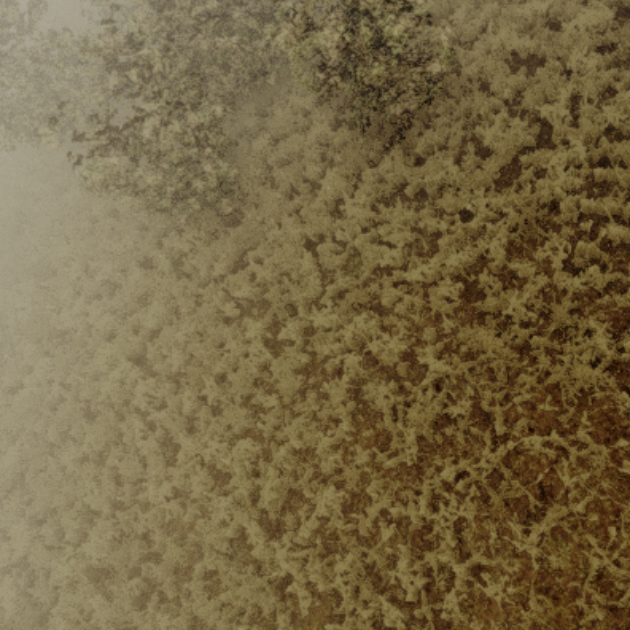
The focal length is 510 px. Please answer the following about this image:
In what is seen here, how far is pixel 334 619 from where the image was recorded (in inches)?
313

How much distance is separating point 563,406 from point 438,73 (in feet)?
22.7

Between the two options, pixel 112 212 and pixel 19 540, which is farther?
pixel 112 212

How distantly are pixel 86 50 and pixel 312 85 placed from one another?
4500mm

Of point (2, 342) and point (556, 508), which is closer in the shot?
point (556, 508)

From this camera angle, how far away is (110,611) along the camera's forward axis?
9.18 m

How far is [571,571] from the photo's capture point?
684cm

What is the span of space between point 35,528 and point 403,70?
11.8 meters

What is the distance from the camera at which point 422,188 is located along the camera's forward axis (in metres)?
9.87

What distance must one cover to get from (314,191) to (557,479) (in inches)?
281

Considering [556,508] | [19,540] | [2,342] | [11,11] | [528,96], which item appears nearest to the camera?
[556,508]

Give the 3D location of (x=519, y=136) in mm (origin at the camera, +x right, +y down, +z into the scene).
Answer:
(3621, -3210, 8918)

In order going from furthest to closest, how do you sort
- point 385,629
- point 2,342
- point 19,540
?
point 2,342 > point 19,540 > point 385,629

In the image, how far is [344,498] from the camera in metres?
8.49

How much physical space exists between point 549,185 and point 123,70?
8350mm

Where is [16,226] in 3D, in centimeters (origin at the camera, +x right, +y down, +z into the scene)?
(-1003, -301, 1659)

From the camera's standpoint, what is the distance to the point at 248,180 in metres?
11.7

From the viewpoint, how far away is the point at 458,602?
23.9ft

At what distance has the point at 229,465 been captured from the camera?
9302 millimetres

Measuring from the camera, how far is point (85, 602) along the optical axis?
9628 mm

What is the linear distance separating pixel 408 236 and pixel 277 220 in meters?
3.16

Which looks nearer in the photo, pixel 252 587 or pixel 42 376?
pixel 252 587

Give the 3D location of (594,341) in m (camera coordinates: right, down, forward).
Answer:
(3.84, 0.33, 7.20)
